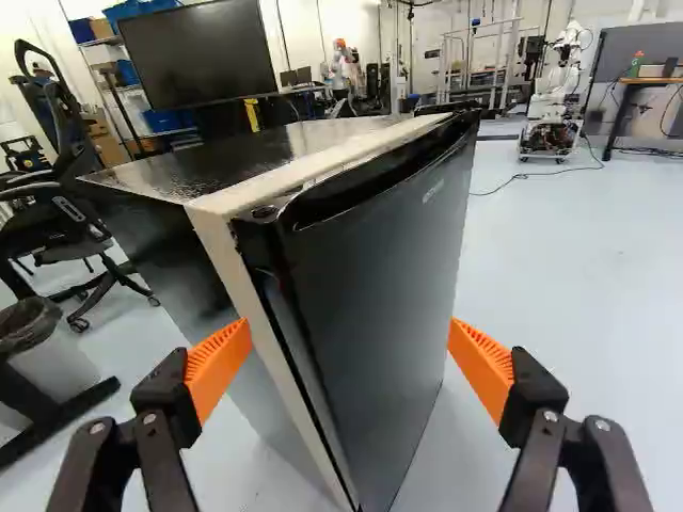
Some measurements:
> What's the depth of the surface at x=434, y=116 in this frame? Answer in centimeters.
39.3 cm
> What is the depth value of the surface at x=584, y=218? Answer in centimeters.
169.2 cm
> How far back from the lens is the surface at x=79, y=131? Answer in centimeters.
99.5 cm
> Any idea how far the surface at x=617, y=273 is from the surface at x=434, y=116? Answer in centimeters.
146.5 cm
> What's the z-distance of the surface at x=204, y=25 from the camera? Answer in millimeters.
2267 mm
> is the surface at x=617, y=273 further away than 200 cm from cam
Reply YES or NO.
NO
